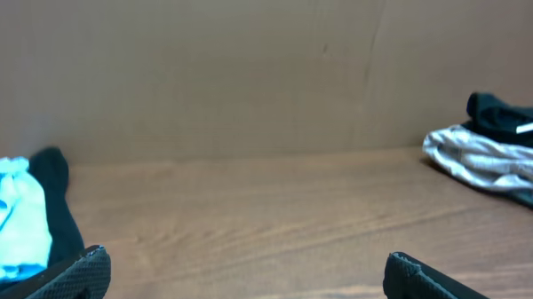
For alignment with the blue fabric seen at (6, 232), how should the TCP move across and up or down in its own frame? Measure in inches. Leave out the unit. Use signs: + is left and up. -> +11.5, -6.2
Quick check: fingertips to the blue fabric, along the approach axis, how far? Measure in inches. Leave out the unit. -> 7.8
